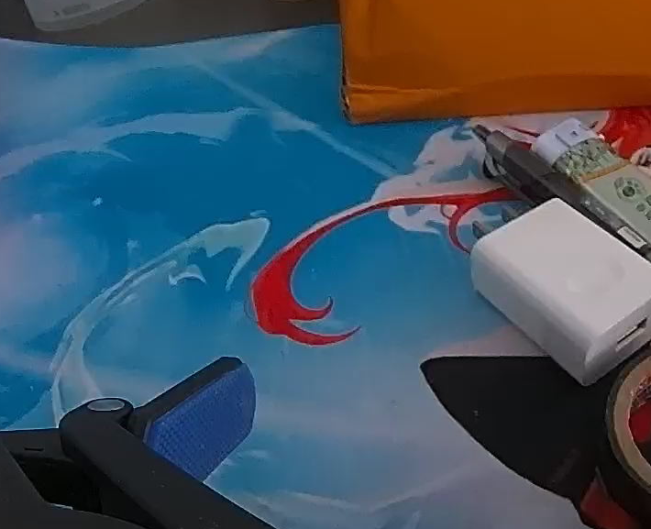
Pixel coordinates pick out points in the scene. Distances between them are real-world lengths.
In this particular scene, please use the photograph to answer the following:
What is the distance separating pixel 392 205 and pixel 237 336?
81 mm

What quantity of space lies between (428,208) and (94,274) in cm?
13.3

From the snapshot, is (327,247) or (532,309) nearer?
(532,309)

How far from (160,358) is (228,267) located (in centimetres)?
4.5

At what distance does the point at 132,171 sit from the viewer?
1.001ft

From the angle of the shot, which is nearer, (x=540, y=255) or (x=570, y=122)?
(x=540, y=255)

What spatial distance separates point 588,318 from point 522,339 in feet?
0.10

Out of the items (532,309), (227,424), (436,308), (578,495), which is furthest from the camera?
(436,308)

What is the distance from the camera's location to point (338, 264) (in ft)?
0.80

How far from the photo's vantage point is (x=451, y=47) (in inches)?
10.52

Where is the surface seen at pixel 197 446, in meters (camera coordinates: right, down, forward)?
(-0.024, 0.032, 0.118)

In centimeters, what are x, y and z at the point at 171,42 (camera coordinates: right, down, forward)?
(-10.0, -13.4, 40.6)

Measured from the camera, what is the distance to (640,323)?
0.598 feet

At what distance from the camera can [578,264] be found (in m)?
0.20

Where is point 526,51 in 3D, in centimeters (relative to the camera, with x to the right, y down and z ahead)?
(8.1, -8.8, 26.3)

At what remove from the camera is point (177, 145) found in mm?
314

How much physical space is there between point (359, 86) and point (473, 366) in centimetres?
13.9

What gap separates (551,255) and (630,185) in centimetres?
5.1

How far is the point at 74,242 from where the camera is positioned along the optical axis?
0.27 m

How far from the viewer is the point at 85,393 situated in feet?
0.71

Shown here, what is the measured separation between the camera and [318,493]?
0.18 metres

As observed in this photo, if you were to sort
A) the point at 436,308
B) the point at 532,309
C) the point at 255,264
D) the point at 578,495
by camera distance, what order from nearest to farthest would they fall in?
the point at 578,495
the point at 532,309
the point at 436,308
the point at 255,264
